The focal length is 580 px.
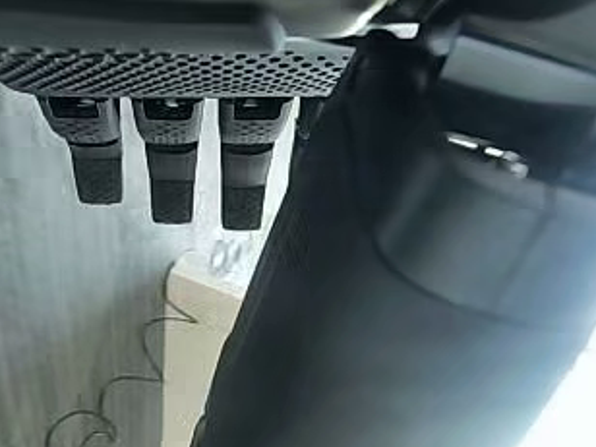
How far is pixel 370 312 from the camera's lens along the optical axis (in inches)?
2.46

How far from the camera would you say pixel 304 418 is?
0.227 ft

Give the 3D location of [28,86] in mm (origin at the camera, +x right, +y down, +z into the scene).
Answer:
(-45, -23, 93)

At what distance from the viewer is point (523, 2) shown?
0.195 feet

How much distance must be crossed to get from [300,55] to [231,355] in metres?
0.04

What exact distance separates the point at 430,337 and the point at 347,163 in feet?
0.07

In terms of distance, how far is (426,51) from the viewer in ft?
0.20

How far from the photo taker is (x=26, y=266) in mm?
1090

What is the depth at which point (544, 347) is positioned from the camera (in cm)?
6.4

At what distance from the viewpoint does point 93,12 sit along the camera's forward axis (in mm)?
53

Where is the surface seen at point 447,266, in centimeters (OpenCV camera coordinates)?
(1.4, 0.4, 5.9)

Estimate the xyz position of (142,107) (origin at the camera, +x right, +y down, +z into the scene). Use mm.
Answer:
(-38, -28, 139)

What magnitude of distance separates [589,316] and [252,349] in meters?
0.04

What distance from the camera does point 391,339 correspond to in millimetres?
63

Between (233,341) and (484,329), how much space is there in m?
0.03

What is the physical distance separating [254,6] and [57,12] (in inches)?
0.75

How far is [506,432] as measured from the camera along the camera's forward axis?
0.07 m
